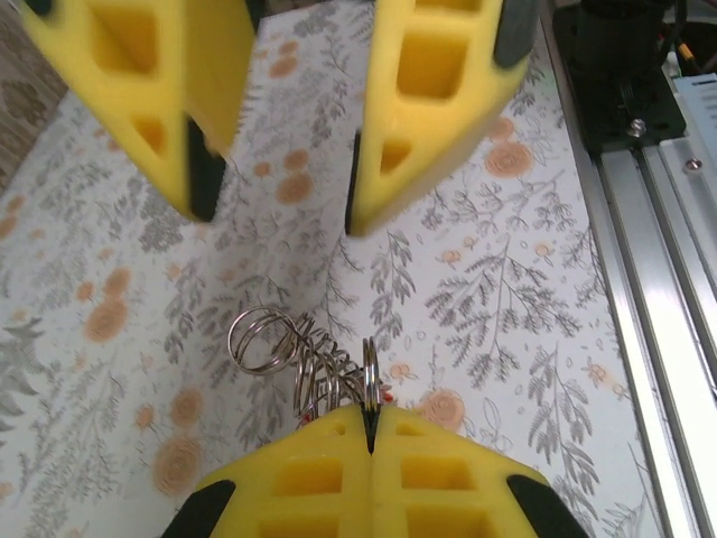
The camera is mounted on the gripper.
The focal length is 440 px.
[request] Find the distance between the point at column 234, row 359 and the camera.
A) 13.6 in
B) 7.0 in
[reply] A) 13.6 in
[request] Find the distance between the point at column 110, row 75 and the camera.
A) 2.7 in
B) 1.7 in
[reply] A) 2.7 in
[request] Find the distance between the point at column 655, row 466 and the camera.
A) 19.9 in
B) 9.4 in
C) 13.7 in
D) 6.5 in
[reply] B) 9.4 in
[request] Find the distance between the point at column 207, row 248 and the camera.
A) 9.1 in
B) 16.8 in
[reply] B) 16.8 in
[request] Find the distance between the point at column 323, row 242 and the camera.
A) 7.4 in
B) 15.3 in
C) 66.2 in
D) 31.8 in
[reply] B) 15.3 in
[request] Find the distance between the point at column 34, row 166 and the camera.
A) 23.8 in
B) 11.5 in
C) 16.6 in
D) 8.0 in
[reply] A) 23.8 in
